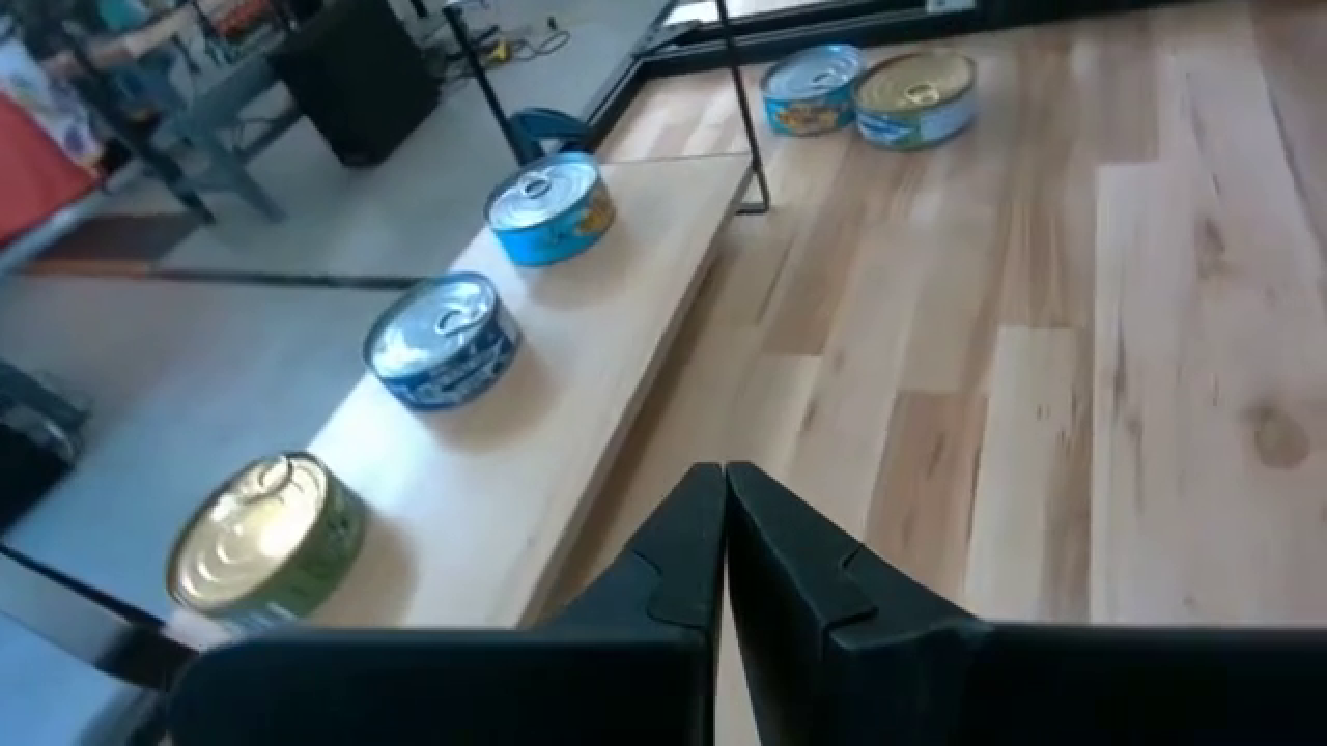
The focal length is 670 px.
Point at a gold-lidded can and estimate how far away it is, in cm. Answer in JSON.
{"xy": [915, 94], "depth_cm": 47.6}
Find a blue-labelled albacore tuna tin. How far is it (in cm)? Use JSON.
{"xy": [444, 338], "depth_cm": 37.2}
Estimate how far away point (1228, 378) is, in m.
0.296
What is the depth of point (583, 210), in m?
0.435
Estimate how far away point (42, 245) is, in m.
3.901
